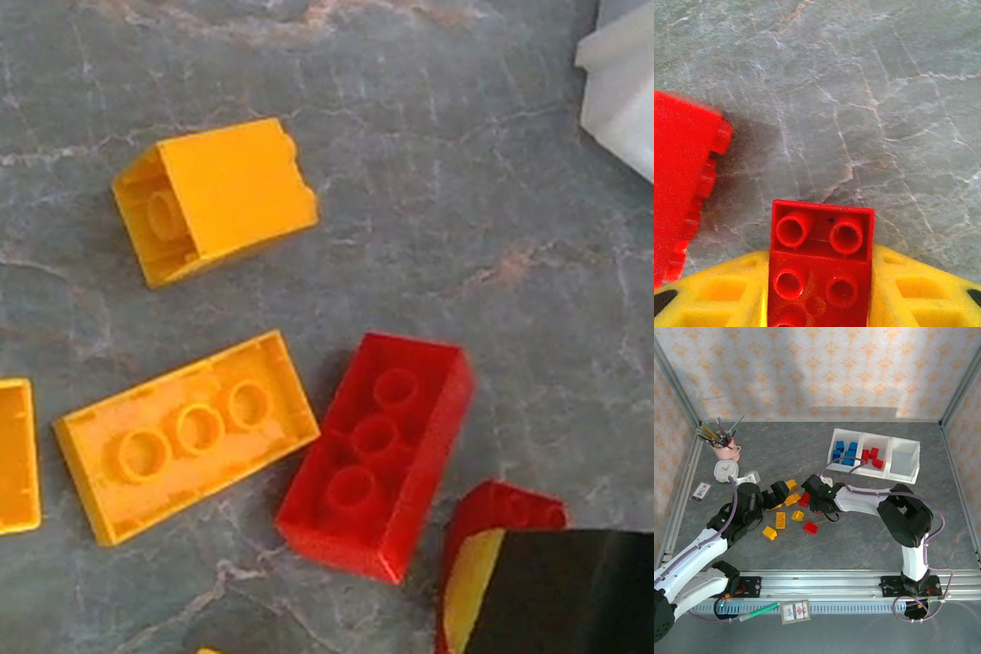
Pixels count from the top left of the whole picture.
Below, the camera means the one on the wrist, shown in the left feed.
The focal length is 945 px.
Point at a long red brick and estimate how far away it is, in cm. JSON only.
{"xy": [374, 459], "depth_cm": 25.3}
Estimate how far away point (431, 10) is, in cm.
36.1
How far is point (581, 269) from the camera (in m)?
0.367
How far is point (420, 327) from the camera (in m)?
0.308
